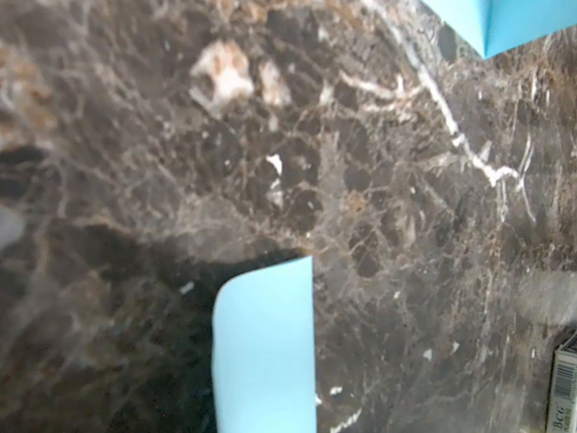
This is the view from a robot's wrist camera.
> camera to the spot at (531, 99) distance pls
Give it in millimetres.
254 mm.
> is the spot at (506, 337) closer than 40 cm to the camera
Yes.
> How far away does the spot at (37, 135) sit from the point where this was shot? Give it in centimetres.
6.2 cm.
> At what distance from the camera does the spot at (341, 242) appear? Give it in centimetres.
12.5 cm.
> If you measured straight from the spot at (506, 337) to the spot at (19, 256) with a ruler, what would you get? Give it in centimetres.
26.7 cm.
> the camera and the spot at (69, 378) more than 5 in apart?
No.
